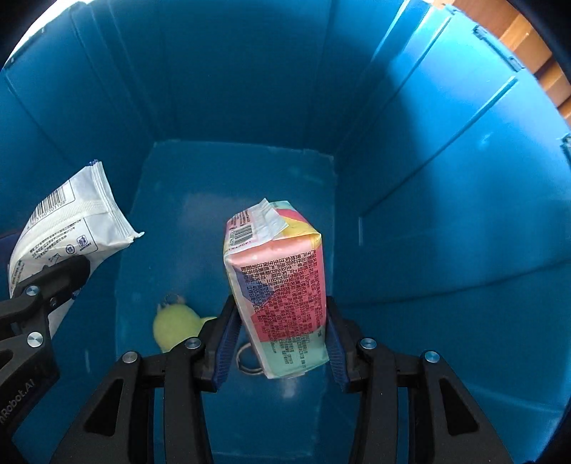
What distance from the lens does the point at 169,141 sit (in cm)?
25.3

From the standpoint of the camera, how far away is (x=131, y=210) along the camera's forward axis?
0.225 meters

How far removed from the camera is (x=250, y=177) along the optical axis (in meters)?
0.258

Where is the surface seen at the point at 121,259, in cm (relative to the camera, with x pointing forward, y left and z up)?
(21.2, 19.7, -2.1)

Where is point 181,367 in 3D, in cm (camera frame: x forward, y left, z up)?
(6.3, 3.7, -4.5)

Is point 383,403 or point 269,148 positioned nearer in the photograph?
point 383,403

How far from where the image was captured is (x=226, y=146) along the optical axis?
26.3 centimetres

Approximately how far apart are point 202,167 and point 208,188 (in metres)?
0.032

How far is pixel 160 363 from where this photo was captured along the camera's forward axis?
67mm

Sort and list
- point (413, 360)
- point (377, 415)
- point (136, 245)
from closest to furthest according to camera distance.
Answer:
point (377, 415) < point (413, 360) < point (136, 245)

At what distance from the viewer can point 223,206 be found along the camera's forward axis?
0.244m

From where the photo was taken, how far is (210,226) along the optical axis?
0.237 meters

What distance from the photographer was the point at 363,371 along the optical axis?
68 mm

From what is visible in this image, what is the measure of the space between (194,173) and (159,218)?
71mm

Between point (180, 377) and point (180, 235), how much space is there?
0.651 feet

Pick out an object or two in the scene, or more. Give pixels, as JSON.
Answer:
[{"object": "deep blue bin", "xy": [445, 178]}, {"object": "yellow soft toy", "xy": [175, 326]}]

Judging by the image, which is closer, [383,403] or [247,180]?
[383,403]

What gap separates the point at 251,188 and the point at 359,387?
0.763ft
